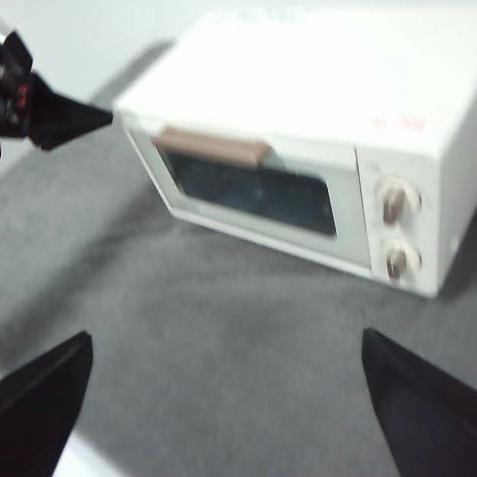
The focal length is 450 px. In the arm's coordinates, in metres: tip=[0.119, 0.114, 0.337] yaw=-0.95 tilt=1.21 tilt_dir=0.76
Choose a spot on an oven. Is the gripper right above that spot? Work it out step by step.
Oven: pixel (348, 99)
Going straight down, the gripper lands: below the picture
Offset right in the picture: about 0.073 m
Offset up in the picture: about 0.296 m
Picture right, in the arm's axes = (cos(yaw), sin(yaw)) = (cos(-0.95), sin(-0.95)) = (0.582, -0.813)
Picture up, in the arm's axes = (-sin(yaw), cos(yaw)) = (0.813, 0.582)
Move = offset right * picture right + offset up * picture up = 0.073 * (0.582, -0.813) + 0.296 * (0.813, 0.582) = (0.283, 0.113) m
New position = tip + move = (0.119, 0.114) + (0.283, 0.113) = (0.402, 0.227) m
Distance to move = sqrt(0.283^2 + 0.113^2) = 0.305 m
Lined up (within 0.02 m)? 0.305 >= 0.02, so no
